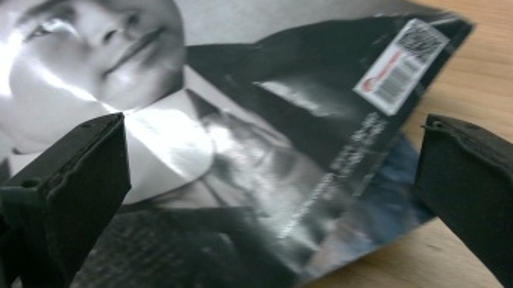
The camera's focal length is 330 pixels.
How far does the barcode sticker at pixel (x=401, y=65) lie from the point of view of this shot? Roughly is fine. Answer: about 4 inches
